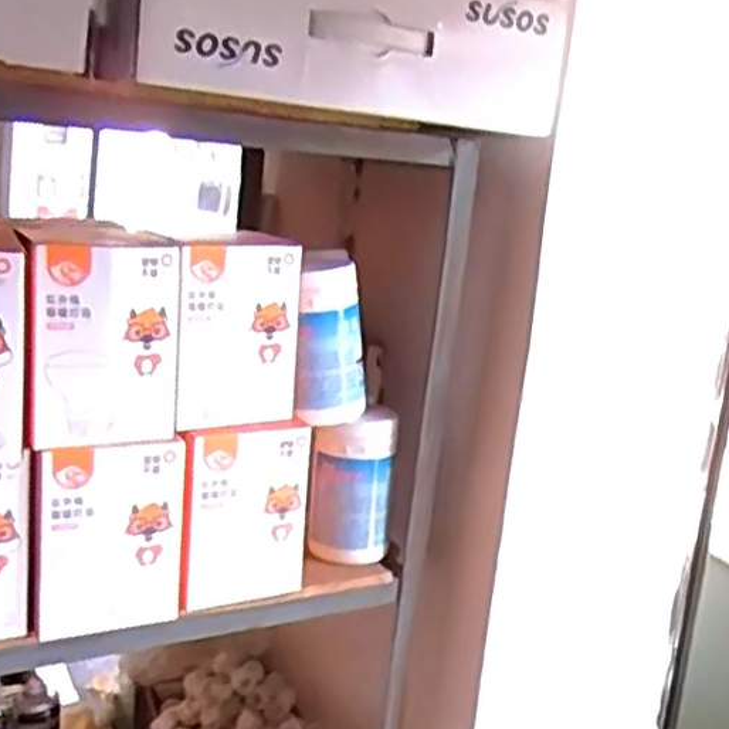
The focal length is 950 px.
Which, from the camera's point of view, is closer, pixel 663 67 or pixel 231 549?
pixel 231 549

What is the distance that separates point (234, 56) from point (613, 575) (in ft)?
2.494

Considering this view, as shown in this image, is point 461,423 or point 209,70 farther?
point 461,423

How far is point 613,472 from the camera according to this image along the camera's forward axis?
1.106 metres

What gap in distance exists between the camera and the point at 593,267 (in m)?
1.001

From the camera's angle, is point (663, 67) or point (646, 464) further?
point (646, 464)

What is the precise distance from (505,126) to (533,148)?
0.214ft

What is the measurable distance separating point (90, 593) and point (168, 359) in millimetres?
215

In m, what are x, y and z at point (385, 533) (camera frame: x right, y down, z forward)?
(0.023, 0.186, 1.051)

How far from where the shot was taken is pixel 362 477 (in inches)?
40.10

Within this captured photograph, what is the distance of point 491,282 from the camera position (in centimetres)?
98.5

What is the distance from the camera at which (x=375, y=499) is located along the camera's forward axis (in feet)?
3.367

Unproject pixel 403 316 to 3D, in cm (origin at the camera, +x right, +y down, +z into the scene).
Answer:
(5.0, -6.1, 122.3)

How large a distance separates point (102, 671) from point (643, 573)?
0.909 metres

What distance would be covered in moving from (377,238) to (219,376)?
422mm

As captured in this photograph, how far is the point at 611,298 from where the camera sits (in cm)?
102.9

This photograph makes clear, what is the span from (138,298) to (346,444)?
11.61 inches

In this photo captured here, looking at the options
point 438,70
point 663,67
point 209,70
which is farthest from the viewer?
point 663,67

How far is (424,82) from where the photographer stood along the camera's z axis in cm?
80.4

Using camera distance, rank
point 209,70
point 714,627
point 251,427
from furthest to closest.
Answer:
point 714,627, point 251,427, point 209,70

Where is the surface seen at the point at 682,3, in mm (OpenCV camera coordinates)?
(341, -387, 1000)

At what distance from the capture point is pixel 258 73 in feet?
2.397

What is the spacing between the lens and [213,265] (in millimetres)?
842
